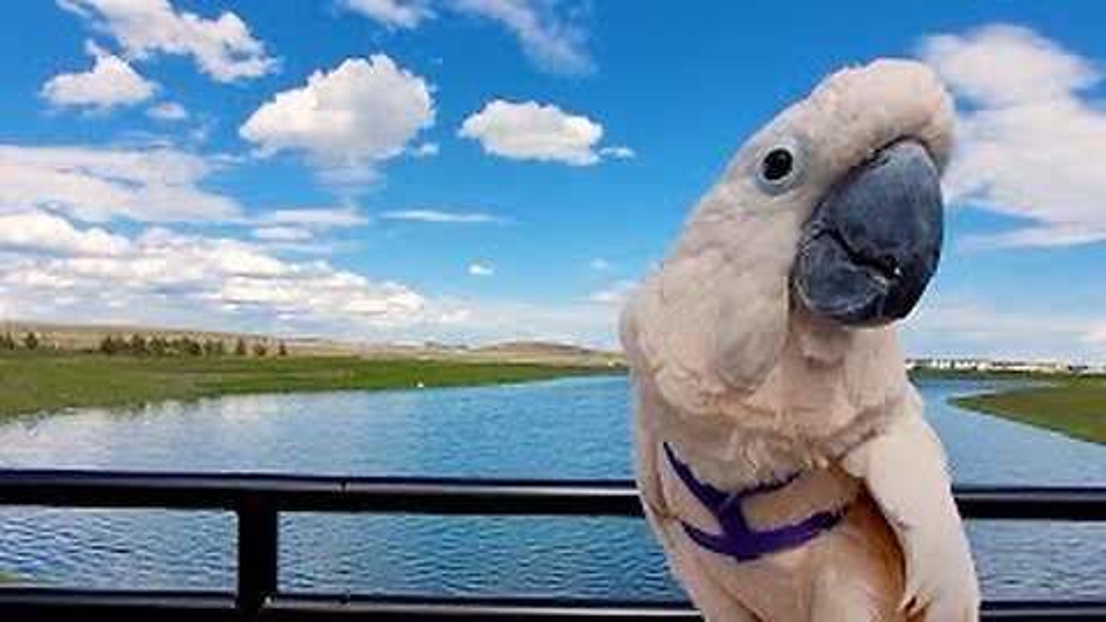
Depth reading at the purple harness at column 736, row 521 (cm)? Approximately 84.6 cm
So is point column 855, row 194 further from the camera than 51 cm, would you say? Yes
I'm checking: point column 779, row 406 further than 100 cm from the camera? No
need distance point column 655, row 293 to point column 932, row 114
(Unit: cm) Approximately 13.5 cm
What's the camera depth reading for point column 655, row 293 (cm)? Approximately 83.0 cm
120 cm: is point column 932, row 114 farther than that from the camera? No
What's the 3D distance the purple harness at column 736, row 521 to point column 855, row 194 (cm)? Approximately 15.3 cm
